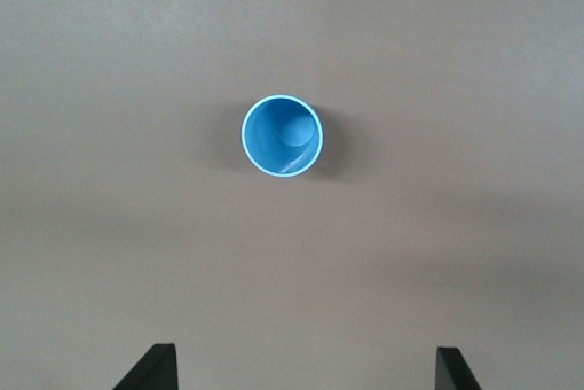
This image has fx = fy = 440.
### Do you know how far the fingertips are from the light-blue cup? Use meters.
0.394 m.

